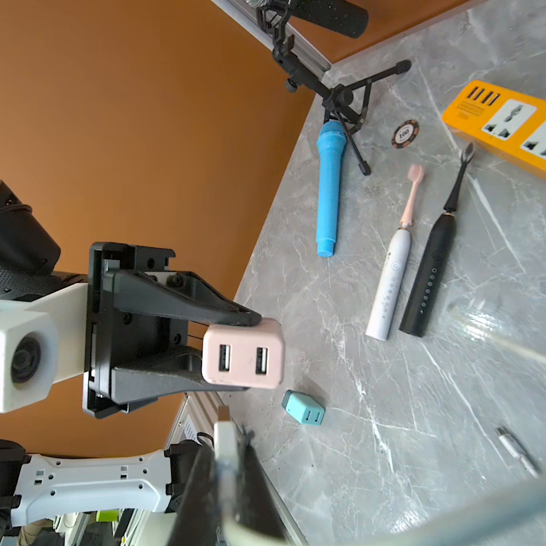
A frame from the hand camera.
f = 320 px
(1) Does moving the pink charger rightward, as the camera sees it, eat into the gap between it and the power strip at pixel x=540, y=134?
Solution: yes
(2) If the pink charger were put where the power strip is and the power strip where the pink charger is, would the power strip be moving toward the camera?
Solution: yes
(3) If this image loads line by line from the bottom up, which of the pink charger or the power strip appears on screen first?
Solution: the pink charger
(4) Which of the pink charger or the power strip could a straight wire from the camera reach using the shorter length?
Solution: the pink charger
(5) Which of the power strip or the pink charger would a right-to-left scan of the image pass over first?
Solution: the power strip
